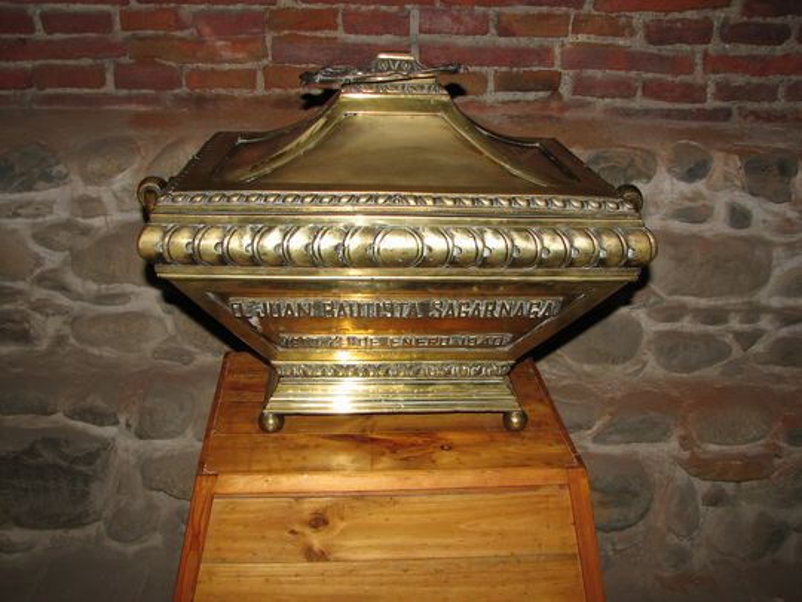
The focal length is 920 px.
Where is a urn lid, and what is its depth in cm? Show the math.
Position in the image: (389, 161)
Edges: (149, 179), (639, 196)
Span in the image = √((639 - 149)² + (196 - 179)²) = 490 px
Real span ≈ 59.4 cm
Depth = focal length · real span / span in the image = 920 · 59.4 / 490 = 111.5 cm
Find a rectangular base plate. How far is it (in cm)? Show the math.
Position in the image: (389, 394)
Edges: (268, 400), (514, 394)
Span in the image = √((514 - 268)² + (400 - 394)²) = 246 px
Real span ≈ 32.3 cm
Depth = focal length · real span / span in the image = 920 · 32.3 / 246 = 120.8 cm
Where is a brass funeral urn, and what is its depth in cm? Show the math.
Position in the image: (392, 247)
Edges: (143, 238), (651, 256)
Span in the image = √((651 - 143)² + (256 - 238)²) = 508 px
Real span ≈ 59.8 cm
Depth = focal length · real span / span in the image = 920 · 59.8 / 508 = 108.3 cm
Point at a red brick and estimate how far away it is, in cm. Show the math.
Position in the image: (196, 49)
Edges: (128, 48), (265, 49)
Span in the image = √((265 - 128)² + (49 - 48)²) = 137 px
Real span ≈ 23.1 cm
Depth = focal length · real span / span in the image = 920 · 23.1 / 137 = 155.1 cm
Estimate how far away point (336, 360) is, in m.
1.173
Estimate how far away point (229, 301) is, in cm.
108.4
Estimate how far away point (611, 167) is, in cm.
152.9
